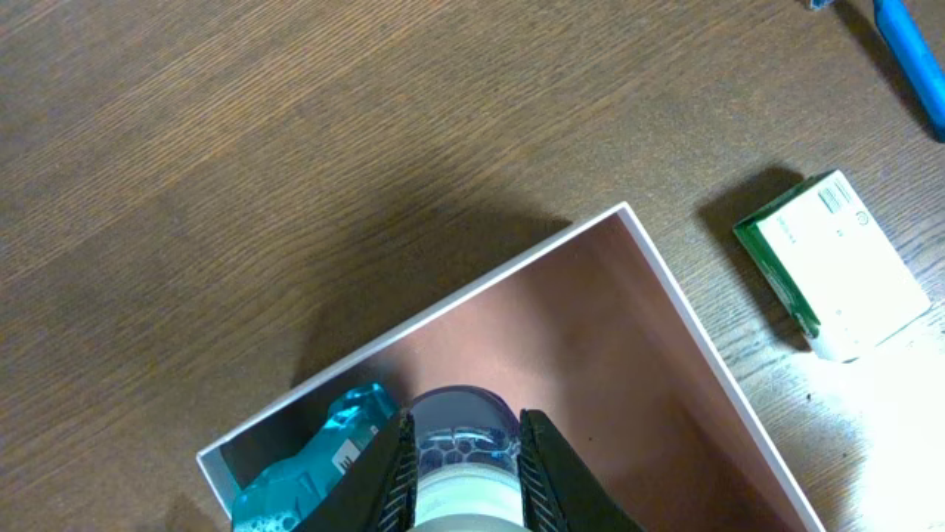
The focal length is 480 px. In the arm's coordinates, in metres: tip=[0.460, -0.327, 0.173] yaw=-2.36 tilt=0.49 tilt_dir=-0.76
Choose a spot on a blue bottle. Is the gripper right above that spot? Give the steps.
Blue bottle: at (276, 501)
Where the gripper would land: (475, 336)
Offset right in the picture ~ -0.059 m
Offset up in the picture ~ -0.036 m
Picture right, in the arm's axes = (cos(yaw), sin(yaw)) = (cos(-2.36), sin(-2.36)) = (-0.710, -0.704)
Picture up, in the arm's axes = (-sin(yaw), cos(yaw)) = (0.704, -0.710)
Move = offset right * picture right + offset up * picture up = -0.059 * (-0.710, -0.704) + (-0.036) * (0.704, -0.710) = (0.017, 0.067) m
New position = tip + move = (0.460, -0.327) + (0.017, 0.067) = (0.477, -0.260) m
Length of the move = sqrt(0.017**2 + 0.067**2) = 0.069 m
Lined up (within 0.02 m)? 0.069 >= 0.02, so no
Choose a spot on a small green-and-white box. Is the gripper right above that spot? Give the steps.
Small green-and-white box: at (818, 246)
Where the gripper would land: (475, 336)
Offset right in the picture ~ 0.174 m
Offset up in the picture ~ 0.051 m
Picture right, in the arm's axes = (cos(yaw), sin(yaw)) = (cos(-2.36), sin(-2.36)) = (-0.710, -0.704)
Picture up, in the arm's axes = (-sin(yaw), cos(yaw)) = (0.704, -0.710)
Move = offset right * picture right + offset up * picture up = 0.174 * (-0.710, -0.704) + 0.051 * (0.704, -0.710) = (-0.088, -0.159) m
New position = tip + move = (0.460, -0.327) + (-0.088, -0.159) = (0.372, -0.486) m
Length of the move = sqrt((-0.088)**2 + (-0.159)**2) = 0.182 m
Lined up (within 0.02 m)? 0.182 >= 0.02, so no
